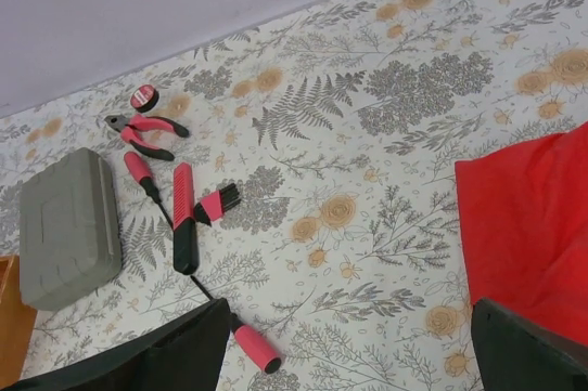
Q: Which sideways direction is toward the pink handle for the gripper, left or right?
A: left
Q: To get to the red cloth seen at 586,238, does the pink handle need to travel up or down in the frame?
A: up
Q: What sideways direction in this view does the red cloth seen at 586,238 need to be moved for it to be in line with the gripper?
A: left
